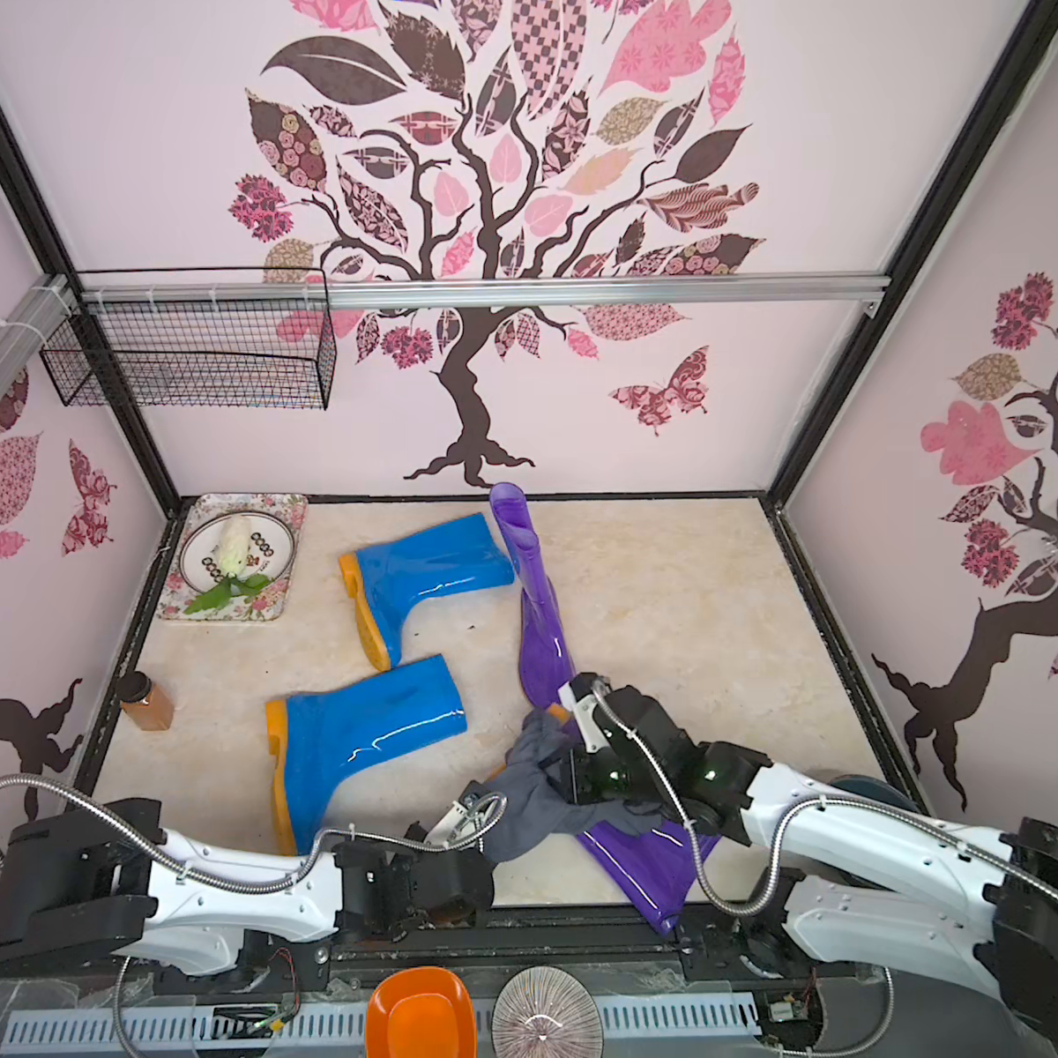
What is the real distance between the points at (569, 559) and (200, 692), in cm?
64.7
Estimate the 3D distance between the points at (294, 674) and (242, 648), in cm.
11.1
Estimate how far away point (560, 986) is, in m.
0.698
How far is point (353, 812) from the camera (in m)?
0.864
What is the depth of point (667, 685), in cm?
98.4
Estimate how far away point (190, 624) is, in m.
1.044
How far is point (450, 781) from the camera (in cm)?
89.1
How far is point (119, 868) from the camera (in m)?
0.476
